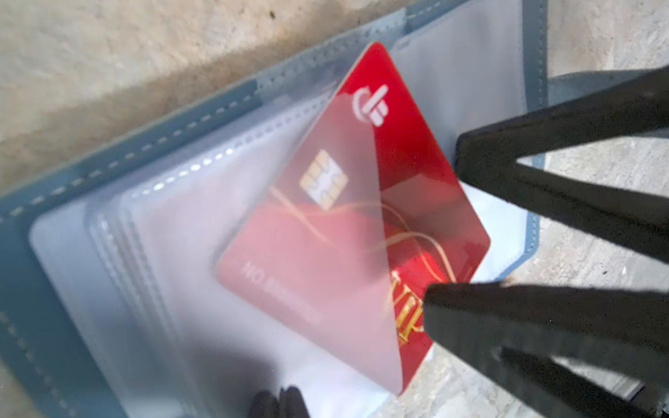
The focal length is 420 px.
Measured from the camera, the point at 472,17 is 11.7 cm away.
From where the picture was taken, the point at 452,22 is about 11.3 cm away.
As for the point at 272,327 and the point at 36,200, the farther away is the point at 272,327.
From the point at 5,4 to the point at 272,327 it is 7.3 cm.
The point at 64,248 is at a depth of 6.4 cm.
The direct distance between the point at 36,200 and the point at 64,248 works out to 0.8 cm.
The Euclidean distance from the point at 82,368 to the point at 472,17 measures 12.1 cm.
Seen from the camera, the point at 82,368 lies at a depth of 7.3 cm.
